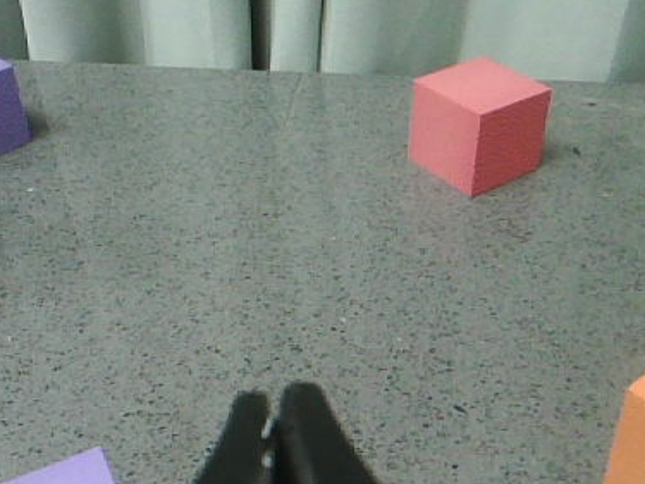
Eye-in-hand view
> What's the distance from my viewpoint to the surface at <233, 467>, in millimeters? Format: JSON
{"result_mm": 90}
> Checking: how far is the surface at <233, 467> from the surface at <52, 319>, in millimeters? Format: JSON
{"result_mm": 383}
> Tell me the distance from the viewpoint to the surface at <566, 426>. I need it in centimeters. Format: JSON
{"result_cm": 39.2}
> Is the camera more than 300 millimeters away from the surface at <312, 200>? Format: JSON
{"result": true}
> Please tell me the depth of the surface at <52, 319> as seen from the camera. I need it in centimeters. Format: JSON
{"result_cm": 44.8}
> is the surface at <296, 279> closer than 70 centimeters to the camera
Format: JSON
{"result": true}
